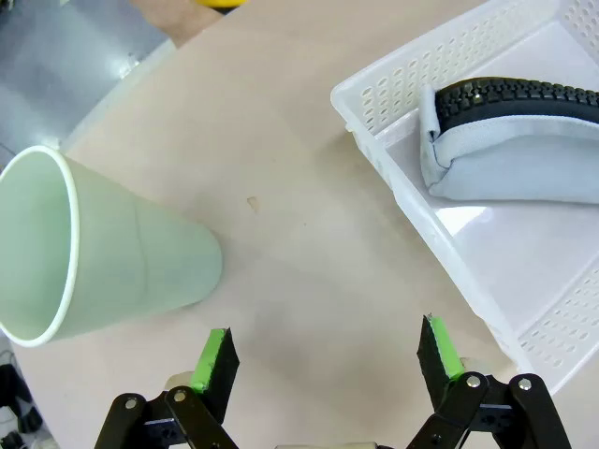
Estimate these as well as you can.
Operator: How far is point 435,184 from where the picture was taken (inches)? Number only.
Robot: 8.6
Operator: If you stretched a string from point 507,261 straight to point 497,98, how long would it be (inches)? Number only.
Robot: 5.0
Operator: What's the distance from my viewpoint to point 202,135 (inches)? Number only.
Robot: 11.2
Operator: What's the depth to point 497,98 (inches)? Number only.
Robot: 6.0
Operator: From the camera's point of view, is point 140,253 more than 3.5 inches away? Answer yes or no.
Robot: yes
